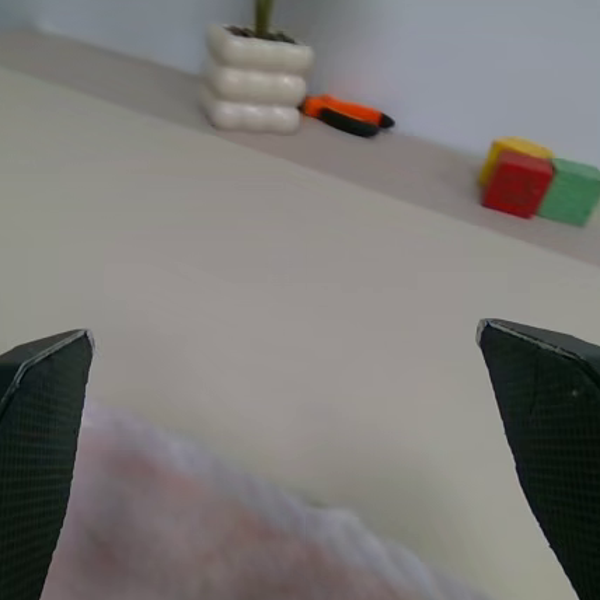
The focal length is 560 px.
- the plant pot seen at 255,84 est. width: 3.9 in
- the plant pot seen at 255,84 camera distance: 19.8 in
